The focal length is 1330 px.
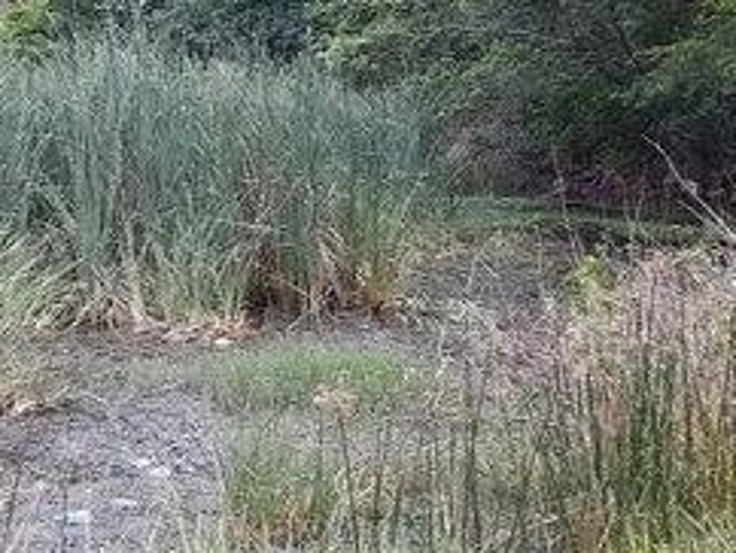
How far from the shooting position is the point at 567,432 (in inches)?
128

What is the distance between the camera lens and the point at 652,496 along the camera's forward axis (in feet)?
10.4

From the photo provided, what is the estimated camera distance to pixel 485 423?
398 centimetres

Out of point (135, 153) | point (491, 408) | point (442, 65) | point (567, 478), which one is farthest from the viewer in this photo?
point (442, 65)

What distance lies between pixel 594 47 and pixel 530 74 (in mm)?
594

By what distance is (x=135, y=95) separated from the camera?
22.2 ft

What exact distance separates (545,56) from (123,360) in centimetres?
708

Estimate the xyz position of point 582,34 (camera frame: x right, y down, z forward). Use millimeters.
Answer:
(1817, -2088, 11691)

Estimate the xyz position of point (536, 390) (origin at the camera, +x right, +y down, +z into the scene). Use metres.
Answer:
(0.47, 0.32, 3.89)

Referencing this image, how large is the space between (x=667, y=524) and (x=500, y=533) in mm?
364

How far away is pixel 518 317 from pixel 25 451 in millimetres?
2005

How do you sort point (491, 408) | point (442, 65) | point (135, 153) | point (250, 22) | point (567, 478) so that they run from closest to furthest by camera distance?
point (567, 478)
point (491, 408)
point (135, 153)
point (442, 65)
point (250, 22)

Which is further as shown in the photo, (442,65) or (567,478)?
(442,65)

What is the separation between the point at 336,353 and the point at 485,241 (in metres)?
3.68

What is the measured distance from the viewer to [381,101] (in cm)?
801

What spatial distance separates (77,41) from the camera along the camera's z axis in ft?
24.7

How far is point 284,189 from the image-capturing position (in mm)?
6694

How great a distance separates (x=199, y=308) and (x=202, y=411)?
166cm

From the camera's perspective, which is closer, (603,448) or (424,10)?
(603,448)

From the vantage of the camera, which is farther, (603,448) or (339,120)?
(339,120)

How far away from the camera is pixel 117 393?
5075 mm

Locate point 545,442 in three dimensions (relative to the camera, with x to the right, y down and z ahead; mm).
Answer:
(402, 380, 3197)

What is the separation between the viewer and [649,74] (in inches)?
428
